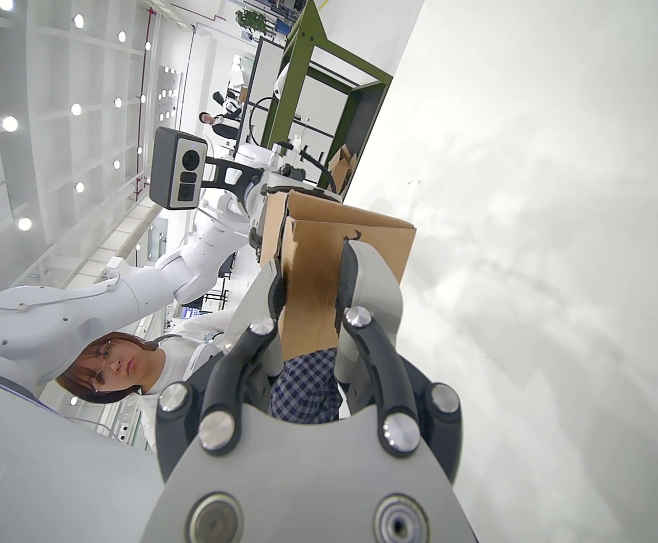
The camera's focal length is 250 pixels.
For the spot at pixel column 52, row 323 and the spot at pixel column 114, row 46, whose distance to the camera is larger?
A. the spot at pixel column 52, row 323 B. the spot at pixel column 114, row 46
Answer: B.
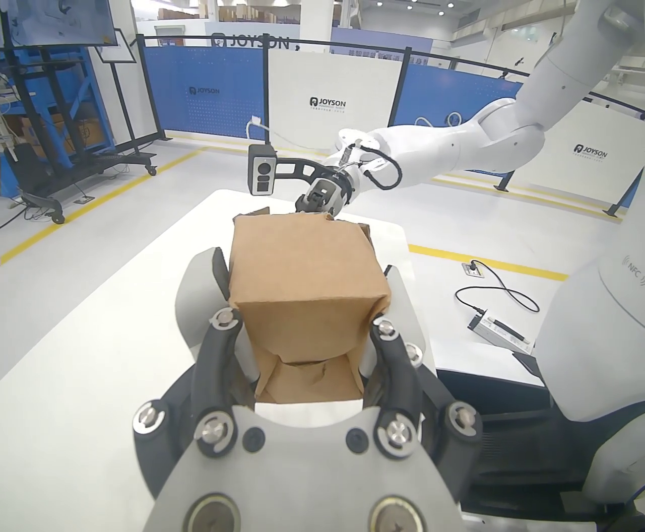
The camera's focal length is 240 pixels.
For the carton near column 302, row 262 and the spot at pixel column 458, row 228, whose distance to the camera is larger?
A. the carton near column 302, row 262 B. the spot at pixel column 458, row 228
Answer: B.
